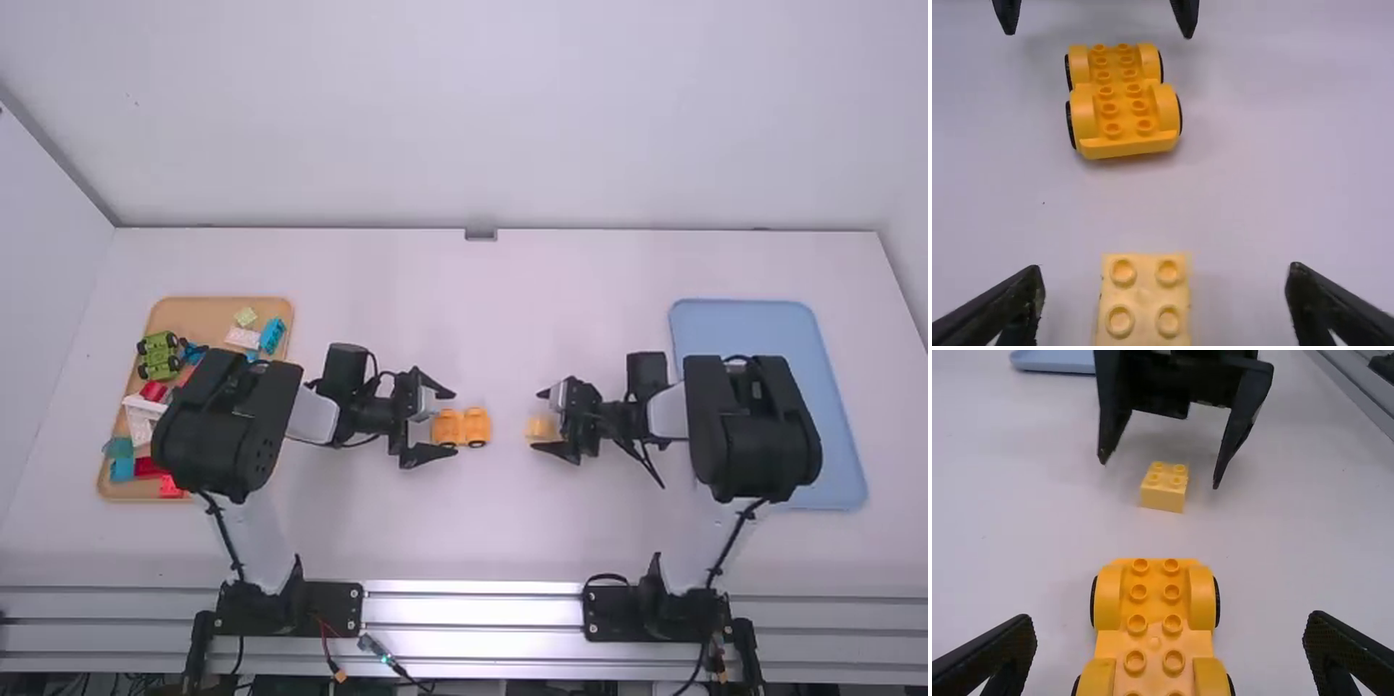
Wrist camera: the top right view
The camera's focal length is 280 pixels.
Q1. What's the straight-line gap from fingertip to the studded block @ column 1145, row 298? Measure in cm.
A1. The gap is 1.0 centimeters.

